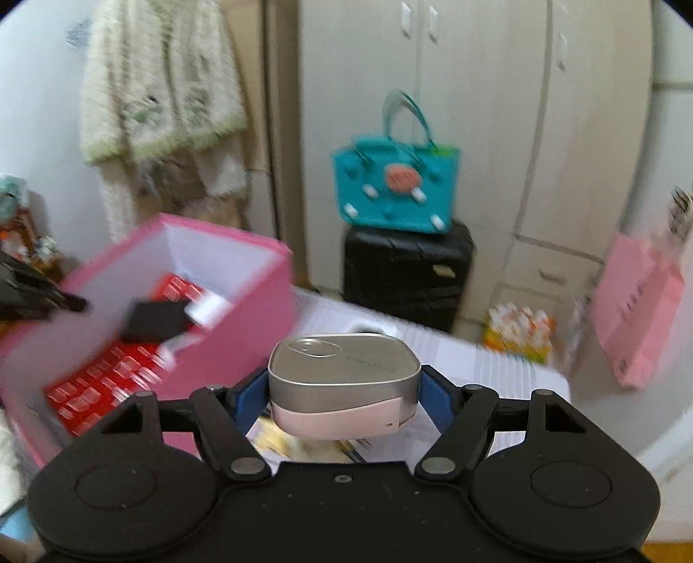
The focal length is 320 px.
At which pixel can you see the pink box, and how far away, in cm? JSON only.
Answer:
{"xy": [243, 329], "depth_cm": 27.1}

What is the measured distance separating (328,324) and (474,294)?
86.6cm

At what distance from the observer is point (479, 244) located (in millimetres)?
980

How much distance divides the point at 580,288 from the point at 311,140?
1056 mm

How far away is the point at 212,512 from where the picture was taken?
4.3cm

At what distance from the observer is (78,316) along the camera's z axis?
0.923 feet

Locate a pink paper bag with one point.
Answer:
(637, 303)

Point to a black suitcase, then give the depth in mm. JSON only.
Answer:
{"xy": [407, 277], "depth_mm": 868}

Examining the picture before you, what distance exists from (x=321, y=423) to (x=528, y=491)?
82mm

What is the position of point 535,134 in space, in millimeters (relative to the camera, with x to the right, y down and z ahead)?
(544, -465, 703)

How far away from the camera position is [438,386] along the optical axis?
0.109m

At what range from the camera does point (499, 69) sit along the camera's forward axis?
0.628 meters

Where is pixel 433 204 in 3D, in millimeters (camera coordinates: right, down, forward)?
(231, -244, 779)

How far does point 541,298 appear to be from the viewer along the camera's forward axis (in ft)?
3.306

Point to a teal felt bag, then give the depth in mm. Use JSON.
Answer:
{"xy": [396, 182], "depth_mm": 740}

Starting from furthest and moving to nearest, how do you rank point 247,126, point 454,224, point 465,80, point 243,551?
1. point 247,126
2. point 454,224
3. point 465,80
4. point 243,551

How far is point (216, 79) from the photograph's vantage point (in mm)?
836

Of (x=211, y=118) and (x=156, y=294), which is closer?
(x=156, y=294)

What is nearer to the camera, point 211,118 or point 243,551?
point 243,551

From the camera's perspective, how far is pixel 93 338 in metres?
0.308
